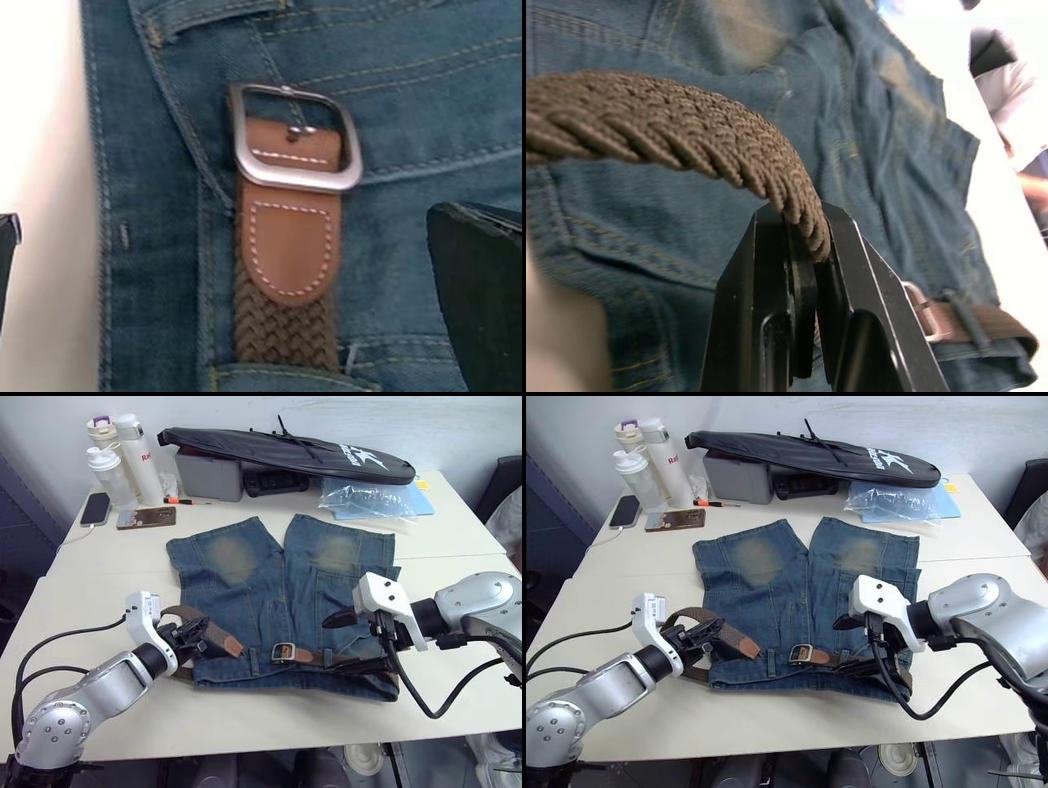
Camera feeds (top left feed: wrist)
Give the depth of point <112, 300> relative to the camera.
about 18.5cm
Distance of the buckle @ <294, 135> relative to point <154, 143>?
about 4.7cm
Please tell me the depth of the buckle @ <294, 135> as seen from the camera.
about 19.5cm
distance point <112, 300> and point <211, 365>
about 3.7cm
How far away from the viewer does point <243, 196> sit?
about 18.6cm
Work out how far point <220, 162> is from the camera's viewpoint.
about 19.8cm
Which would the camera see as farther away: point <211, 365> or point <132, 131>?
point <132, 131>
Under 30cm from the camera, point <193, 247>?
yes
